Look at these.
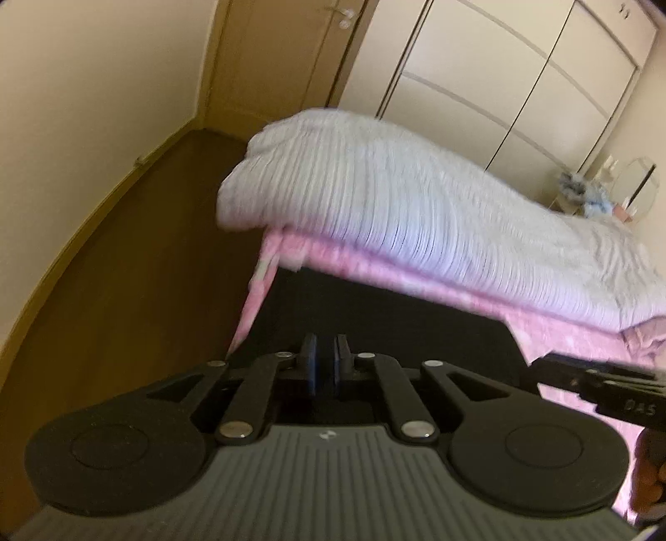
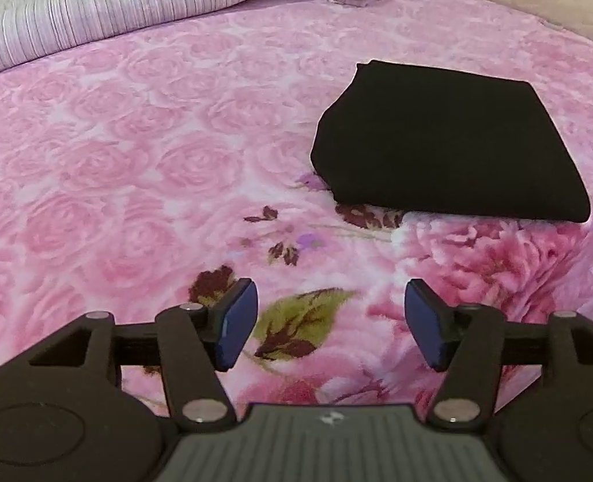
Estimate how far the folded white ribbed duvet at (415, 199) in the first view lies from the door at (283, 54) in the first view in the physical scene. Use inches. 55.5
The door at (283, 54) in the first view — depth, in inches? 57.0
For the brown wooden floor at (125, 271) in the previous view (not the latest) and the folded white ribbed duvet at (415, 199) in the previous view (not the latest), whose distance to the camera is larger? brown wooden floor
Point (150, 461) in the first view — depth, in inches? 1.8
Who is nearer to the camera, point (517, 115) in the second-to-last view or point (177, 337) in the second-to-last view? point (177, 337) in the second-to-last view
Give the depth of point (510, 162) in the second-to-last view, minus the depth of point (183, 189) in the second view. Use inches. 58.3
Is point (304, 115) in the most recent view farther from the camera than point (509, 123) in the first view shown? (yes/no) no
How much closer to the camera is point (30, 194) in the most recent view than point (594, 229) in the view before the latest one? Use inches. 28.3
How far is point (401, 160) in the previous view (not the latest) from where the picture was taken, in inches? 27.3
